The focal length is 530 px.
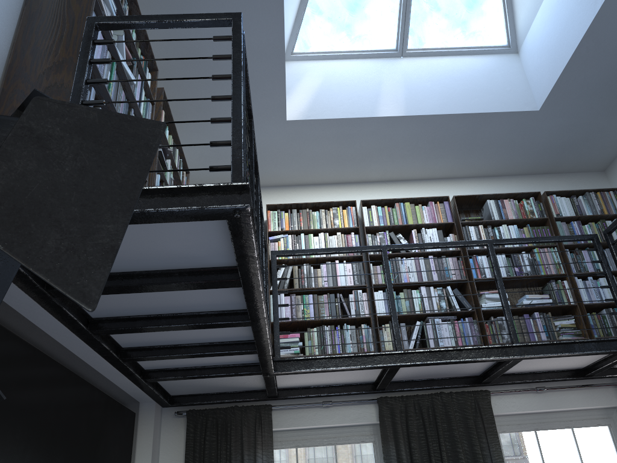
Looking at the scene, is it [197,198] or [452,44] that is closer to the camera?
[197,198]

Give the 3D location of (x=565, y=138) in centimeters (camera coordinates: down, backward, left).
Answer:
(-68, -510, -245)

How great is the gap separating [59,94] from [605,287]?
3874 millimetres

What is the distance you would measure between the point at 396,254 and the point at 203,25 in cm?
314

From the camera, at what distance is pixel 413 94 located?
15.6ft

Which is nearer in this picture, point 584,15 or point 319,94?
point 584,15

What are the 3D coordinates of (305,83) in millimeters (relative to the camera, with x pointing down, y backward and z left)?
(-1137, -4797, 24)

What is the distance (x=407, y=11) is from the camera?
4.75 metres

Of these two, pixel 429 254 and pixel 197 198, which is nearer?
pixel 197 198

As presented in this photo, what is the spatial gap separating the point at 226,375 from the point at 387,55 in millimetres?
3169

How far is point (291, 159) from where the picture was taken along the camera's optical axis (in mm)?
5084

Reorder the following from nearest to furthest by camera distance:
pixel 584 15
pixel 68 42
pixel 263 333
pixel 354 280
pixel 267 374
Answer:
pixel 68 42
pixel 263 333
pixel 267 374
pixel 584 15
pixel 354 280

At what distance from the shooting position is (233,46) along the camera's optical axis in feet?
6.75

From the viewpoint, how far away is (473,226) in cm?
501

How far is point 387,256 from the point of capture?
13.4ft

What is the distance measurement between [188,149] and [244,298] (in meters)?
2.77

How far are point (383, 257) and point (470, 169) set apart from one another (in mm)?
1915

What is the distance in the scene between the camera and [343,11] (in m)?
4.77

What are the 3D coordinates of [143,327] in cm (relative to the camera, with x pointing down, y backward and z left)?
(58, -265, 82)

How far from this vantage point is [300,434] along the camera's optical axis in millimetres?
4423

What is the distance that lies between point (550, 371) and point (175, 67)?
3.93 meters

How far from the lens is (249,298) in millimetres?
2373

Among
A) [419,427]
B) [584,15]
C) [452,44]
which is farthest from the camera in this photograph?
[452,44]
